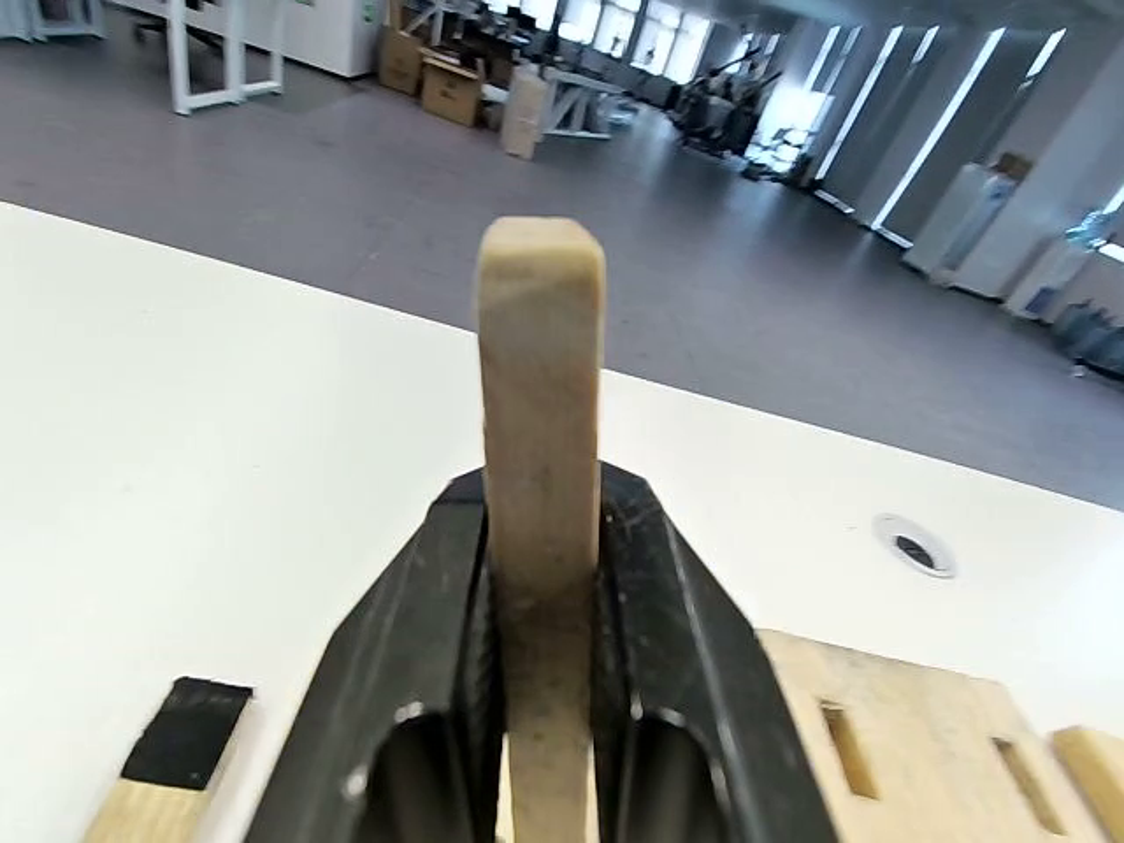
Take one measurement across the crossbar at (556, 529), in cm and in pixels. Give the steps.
Real size ≈ 1.3 cm
Edges: (489, 529), (598, 529)
Size in pixels = 598 − 489 = 109 px
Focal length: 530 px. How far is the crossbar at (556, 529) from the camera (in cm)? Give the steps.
Distance = focal length × real size ÷ size in pixels = 530 × 1.3 ÷ 109 = 6.3 cm
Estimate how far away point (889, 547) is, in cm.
37.9
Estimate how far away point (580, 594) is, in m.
0.067
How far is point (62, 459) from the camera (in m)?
0.238
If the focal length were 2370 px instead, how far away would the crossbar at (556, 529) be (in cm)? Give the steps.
Distance = focal length × real size ÷ size in pixels = 2370 × 1.3 ÷ 109 = 28.3 cm
